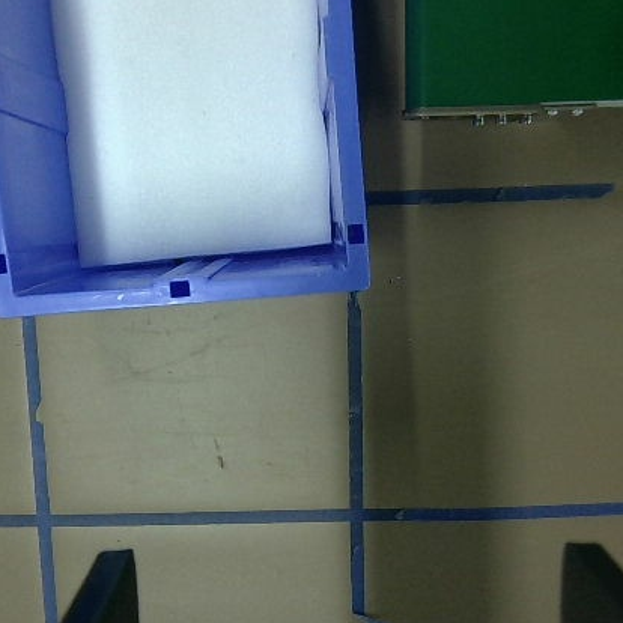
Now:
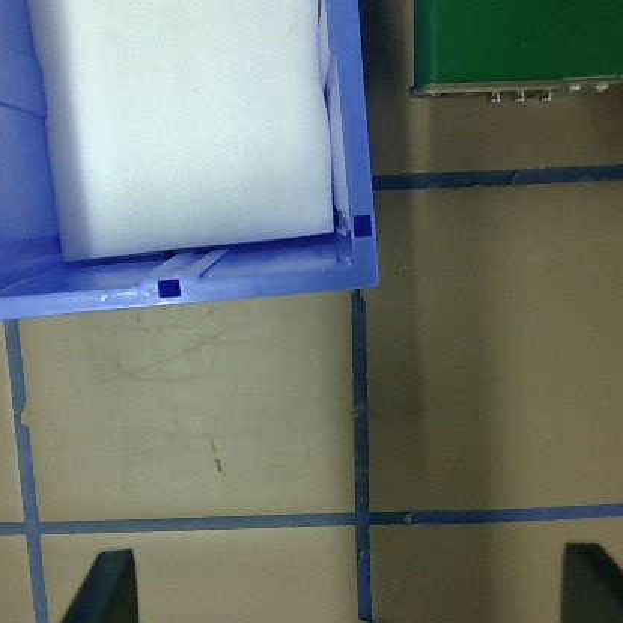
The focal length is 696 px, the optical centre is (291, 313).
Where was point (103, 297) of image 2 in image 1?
[119, 296]
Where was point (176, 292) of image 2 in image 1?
[186, 292]
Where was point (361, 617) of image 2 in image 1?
[355, 611]
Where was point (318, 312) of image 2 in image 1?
[316, 318]
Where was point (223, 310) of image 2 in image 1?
[228, 315]
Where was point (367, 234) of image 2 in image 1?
[360, 241]
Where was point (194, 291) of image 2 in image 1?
[203, 291]
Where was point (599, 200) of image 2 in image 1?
[579, 217]
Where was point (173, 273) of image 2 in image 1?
[184, 275]
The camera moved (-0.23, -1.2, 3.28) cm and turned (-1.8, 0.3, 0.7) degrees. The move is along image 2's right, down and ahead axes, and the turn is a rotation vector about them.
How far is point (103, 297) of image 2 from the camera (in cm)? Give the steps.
Match in image 1: (119, 296)
Lens distortion: small
Without the rotation = (119, 296) rotated by (1.8, -0.3, -0.7) degrees = (115, 276)
Shift in y = 276 - 297 = -21 px
Pixels from centre = 276 - 313 = -37 px
Depth = (focal length * move down - pixels from centre * move ahead) / shift = (696 * (-1.2) - (-37) * 3.28) / (-21) = (-835.2 - (-121.36)) / (-21) = -713.84 / (-21) = 34.0 cm
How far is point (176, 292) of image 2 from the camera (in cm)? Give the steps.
Match in image 1: (186, 292)
Lens distortion: small
Without the rotation = (186, 292) rotated by (1.8, -0.3, -0.7) degrees = (182, 271)
Shift in y = 271 - 292 = -21 px
Pixels from centre = 271 - 313 = -42 px
Depth = (focal length * move down - pixels from centre * move ahead) / shift = (696 * (-1.2) - (-42) * 3.28) / (-21) = (-835.2 - (-137.76)) / (-21) = -697.44 / (-21) = 33.2 cm
